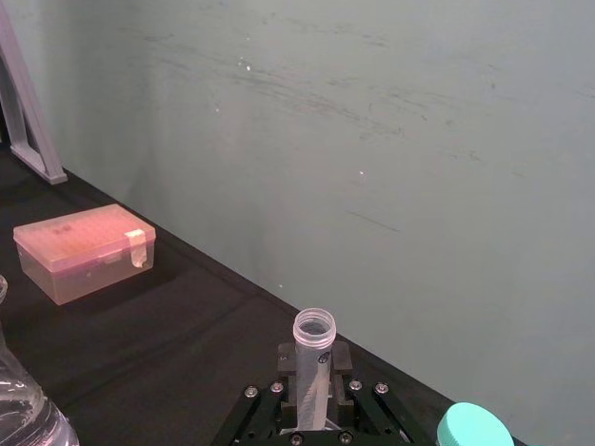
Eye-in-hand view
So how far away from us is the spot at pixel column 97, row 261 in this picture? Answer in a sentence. It's 15.2 in away.
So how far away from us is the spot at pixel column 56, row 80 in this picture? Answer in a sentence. It's 47.3 in away.
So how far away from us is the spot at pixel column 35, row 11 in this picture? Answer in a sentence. It's 45.3 in away.
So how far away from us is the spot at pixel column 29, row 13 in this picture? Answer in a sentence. It's 46.2 in away.
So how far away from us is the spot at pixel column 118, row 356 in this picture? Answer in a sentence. It's 13.3 in away.
